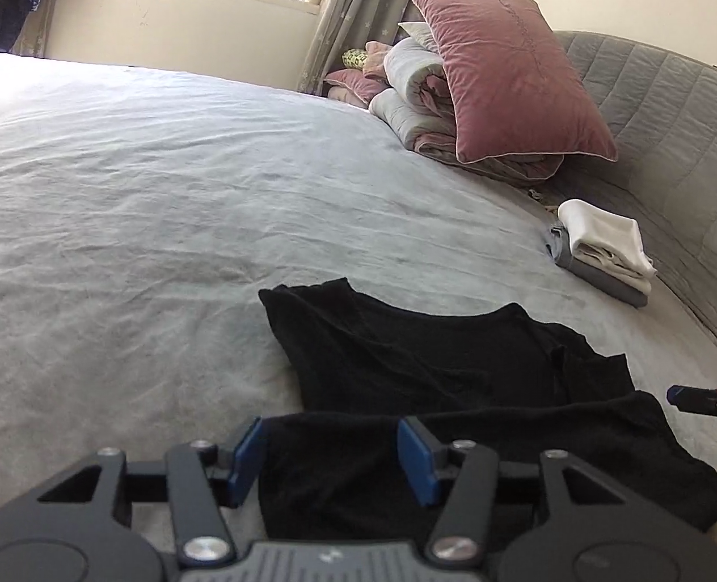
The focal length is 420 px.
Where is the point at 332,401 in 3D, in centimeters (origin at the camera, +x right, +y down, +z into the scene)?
(-1.3, 5.8, 21.6)

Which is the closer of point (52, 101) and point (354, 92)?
point (52, 101)

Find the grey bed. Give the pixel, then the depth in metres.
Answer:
(107, 208), 0.319 metres

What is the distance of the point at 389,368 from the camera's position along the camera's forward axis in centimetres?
25.4

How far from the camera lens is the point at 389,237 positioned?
0.469m

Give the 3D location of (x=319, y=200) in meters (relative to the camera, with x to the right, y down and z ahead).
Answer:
(-0.045, -0.107, 0.492)

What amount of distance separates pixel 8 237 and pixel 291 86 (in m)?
2.359

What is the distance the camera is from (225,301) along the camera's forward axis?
0.269 m

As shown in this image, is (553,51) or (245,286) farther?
(553,51)

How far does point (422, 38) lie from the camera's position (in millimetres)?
1177

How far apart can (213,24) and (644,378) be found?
2.528 metres

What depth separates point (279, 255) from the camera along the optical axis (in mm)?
344

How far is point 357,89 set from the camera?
6.039ft

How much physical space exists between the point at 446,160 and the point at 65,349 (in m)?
1.018

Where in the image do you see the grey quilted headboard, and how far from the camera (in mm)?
[675,152], 837 mm

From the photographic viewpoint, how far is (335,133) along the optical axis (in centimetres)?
93.0

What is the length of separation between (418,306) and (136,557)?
315mm

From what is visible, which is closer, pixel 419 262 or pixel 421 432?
pixel 421 432

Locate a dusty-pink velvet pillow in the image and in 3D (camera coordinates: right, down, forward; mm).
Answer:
(511,78), at (360, -500, 856)

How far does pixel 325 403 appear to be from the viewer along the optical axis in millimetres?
213
